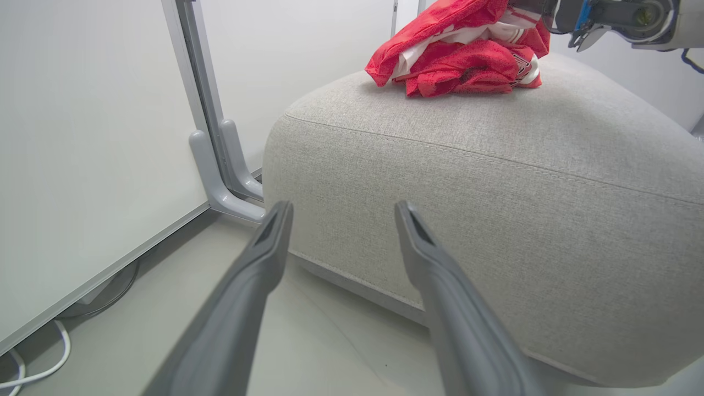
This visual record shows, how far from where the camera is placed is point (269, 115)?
2.433ft

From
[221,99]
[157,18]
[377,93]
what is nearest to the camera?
[377,93]

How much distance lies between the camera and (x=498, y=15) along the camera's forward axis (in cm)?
28.6

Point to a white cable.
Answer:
(50,372)

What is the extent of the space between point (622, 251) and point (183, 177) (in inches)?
26.55

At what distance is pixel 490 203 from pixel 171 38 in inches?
22.40

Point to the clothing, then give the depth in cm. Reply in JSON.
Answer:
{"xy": [461, 60], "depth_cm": 30.0}

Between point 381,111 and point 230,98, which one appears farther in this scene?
point 230,98

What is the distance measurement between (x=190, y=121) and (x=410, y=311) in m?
0.538

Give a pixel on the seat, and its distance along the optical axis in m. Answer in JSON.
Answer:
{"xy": [495, 181], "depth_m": 0.253}

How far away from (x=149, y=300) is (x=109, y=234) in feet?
0.475

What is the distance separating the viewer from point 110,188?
0.435m

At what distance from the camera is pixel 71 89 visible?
1.168ft

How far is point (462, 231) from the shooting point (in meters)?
0.276

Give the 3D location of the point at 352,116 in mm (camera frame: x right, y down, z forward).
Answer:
(1, -89, 330)

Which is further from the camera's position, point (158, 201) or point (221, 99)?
point (221, 99)

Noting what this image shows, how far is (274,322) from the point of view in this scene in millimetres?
468

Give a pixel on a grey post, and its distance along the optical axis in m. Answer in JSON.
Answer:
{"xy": [208, 137], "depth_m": 0.586}

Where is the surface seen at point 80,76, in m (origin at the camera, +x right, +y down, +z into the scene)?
(-0.387, -0.160, 0.362)

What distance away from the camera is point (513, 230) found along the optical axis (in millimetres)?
253

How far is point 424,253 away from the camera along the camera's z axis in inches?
3.05
